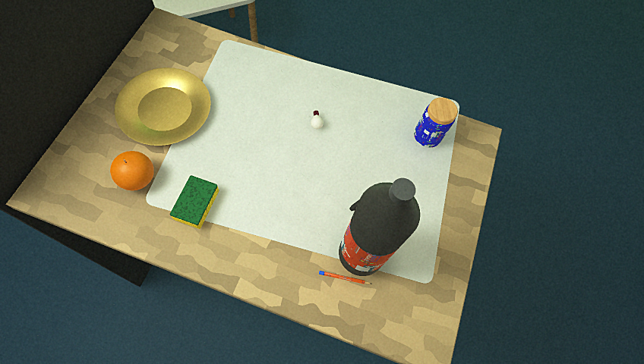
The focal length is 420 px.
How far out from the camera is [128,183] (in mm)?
761

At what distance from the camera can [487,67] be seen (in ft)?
6.901

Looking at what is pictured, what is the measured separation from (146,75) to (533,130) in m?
1.742

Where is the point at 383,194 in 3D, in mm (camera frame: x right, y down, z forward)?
(80, 16, 540)

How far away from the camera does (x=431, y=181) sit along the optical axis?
86.9 cm

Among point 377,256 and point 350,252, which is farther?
point 350,252

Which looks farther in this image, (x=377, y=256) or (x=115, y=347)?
(x=115, y=347)

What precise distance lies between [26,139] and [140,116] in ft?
0.672

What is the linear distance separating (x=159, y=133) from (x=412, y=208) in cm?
56.3

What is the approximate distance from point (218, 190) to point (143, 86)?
0.296 metres

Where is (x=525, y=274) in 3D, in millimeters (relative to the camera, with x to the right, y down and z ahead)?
(819, 371, 1681)

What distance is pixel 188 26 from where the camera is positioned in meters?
0.986

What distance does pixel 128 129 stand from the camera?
2.775 ft

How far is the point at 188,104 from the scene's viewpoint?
89.3 centimetres

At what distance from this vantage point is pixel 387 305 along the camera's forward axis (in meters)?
0.760

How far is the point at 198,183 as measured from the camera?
0.794 meters

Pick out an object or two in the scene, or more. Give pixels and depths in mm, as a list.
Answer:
- plate (162, 106): 886 mm
- pencil (343, 277): 767 mm
- jar (435, 122): 816 mm
- bulb (317, 120): 875 mm

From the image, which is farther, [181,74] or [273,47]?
[273,47]
